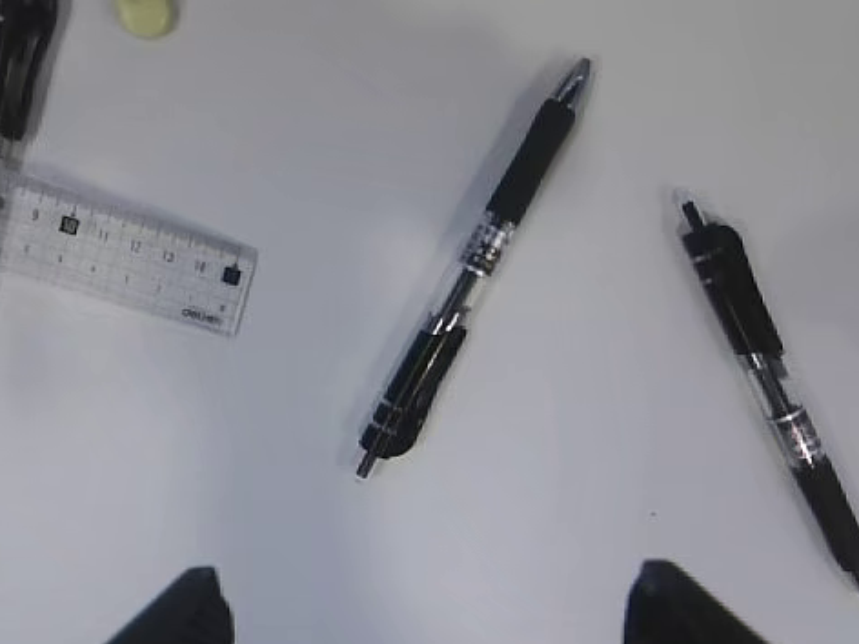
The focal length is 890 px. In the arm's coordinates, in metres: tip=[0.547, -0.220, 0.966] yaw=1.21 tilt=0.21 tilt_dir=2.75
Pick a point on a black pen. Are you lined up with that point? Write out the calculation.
Black pen: at (401, 413)
Where the gripper would land: (409, 369)
Offset right in the picture ≈ -0.003 m
Offset up in the picture ≈ -0.015 m
Picture right, in the arm's axes = (cos(yaw), sin(yaw)) = (cos(1.21), sin(1.21)) = (0.353, 0.936)
Picture up, in the arm's axes = (-sin(yaw), cos(yaw)) = (-0.936, 0.353)
Move = offset right * picture right + offset up * picture up = -0.003 * (0.353, 0.936) + (-0.015) * (-0.936, 0.353) = (0.013, -0.008) m
Target = tip + move = (0.547, -0.220) + (0.013, -0.008) = (0.560, -0.228) m
Distance to move = sqrt(0.013^2 + (-0.008)^2) = 0.015 m
Lined up (within 0.02 m)? 0.015 < 0.02, so yes
